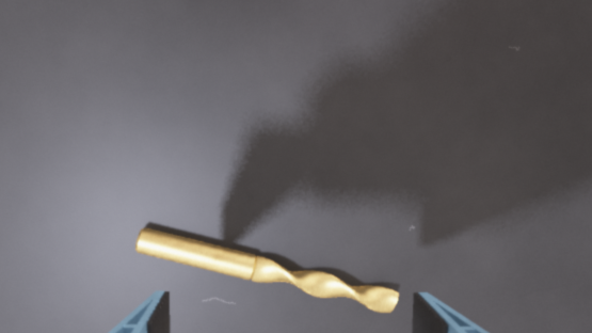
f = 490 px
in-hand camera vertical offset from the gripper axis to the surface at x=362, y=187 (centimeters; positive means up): 3
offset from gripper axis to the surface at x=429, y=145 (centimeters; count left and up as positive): [-7, 5]
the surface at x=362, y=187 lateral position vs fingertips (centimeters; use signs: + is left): -4
